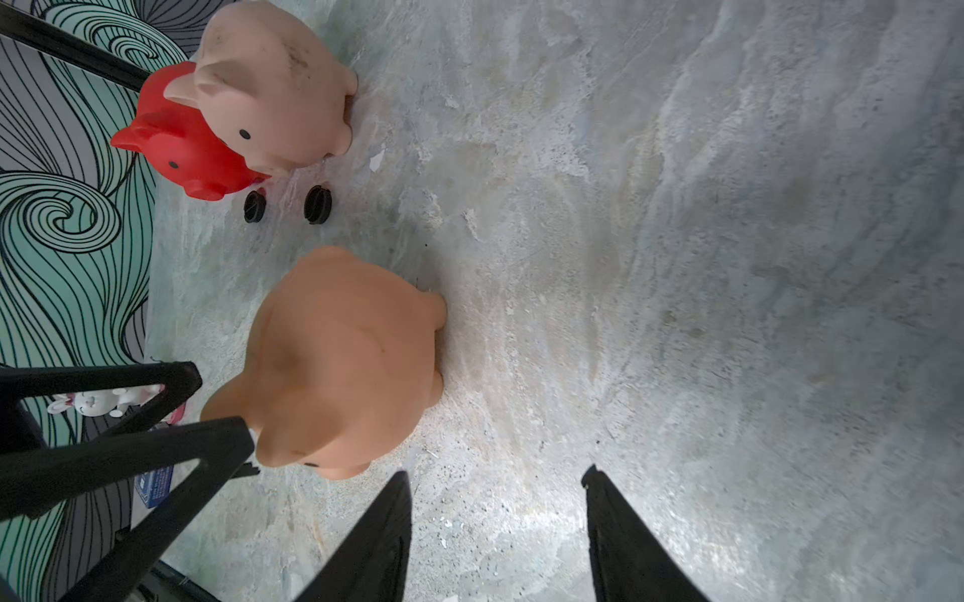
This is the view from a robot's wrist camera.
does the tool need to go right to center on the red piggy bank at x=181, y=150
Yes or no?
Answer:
No
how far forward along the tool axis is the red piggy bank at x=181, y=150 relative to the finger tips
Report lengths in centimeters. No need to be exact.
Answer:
Around 27 centimeters
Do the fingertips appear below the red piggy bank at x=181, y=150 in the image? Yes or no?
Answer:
Yes
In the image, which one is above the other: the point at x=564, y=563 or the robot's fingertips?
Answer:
The robot's fingertips
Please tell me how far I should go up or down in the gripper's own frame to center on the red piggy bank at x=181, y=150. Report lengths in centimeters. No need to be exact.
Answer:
6 centimeters up
